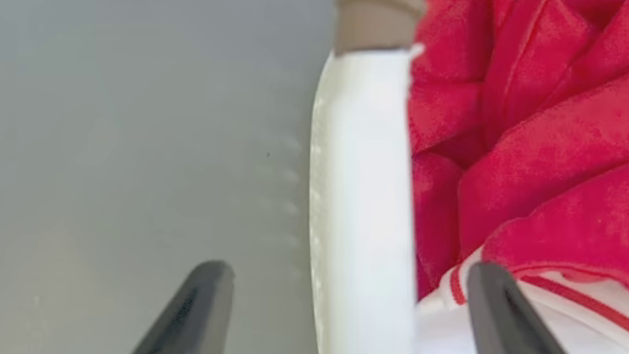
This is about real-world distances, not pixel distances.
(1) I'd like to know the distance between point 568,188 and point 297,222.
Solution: Approximately 9.5 centimetres.
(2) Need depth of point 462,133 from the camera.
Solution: Approximately 17.2 centimetres.
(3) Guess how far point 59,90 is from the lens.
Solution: Approximately 20.6 centimetres.
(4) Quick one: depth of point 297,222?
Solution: Approximately 21.1 centimetres.
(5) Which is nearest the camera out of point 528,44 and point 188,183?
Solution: Point 528,44.
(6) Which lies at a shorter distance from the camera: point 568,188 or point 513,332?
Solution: Point 513,332.
